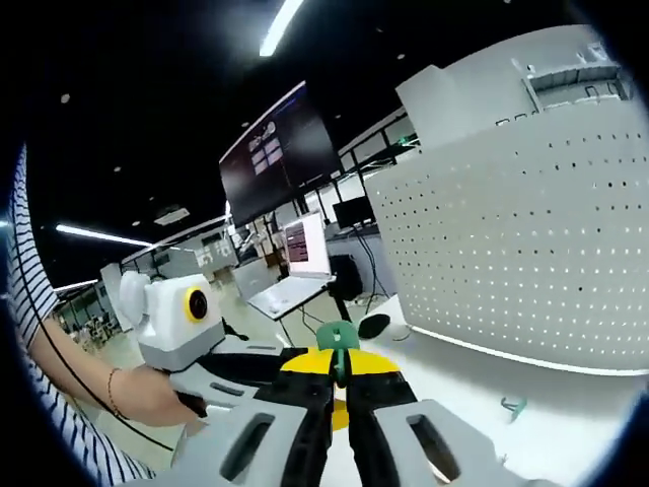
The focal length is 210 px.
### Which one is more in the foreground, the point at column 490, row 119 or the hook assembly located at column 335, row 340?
the hook assembly located at column 335, row 340

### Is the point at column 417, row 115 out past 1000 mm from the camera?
yes

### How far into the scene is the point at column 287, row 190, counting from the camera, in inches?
26.9 in

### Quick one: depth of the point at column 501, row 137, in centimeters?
18.2 cm

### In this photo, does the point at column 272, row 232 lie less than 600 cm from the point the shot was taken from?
yes

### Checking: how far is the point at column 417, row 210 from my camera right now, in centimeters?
35.8 cm

